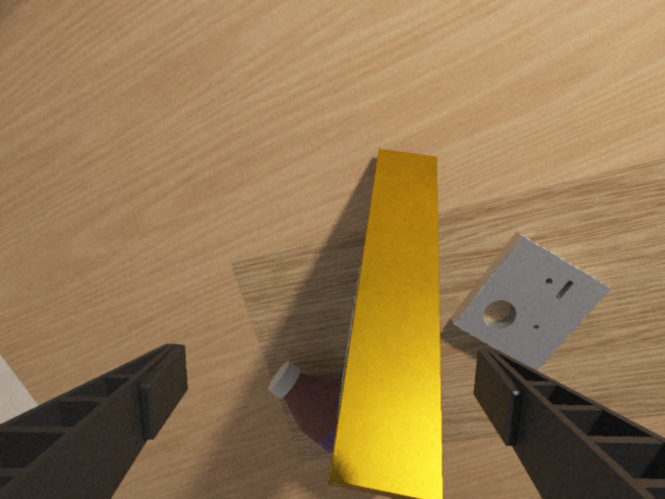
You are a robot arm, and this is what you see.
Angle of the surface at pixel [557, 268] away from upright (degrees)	90
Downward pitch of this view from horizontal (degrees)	72
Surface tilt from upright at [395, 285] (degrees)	33
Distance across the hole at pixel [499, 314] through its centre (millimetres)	26
